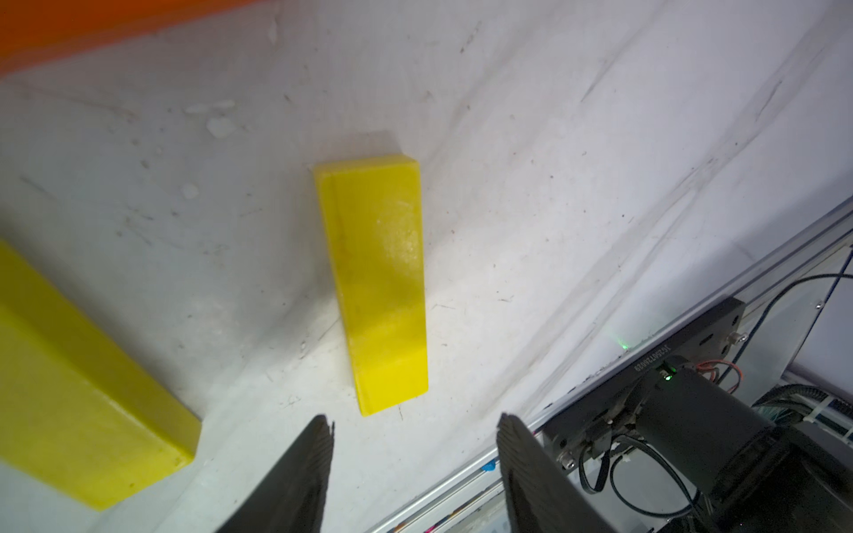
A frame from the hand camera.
> Which way and how far, on each of its three axes, should the hand travel to reach the flat-lying yellow block @ column 379, row 285? Round it. Answer in a sentence.
Measured from the fingertips in the gripper frame, the flat-lying yellow block @ column 379, row 285 lies 1 centimeter to the left, 4 centimeters up and 2 centimeters forward.
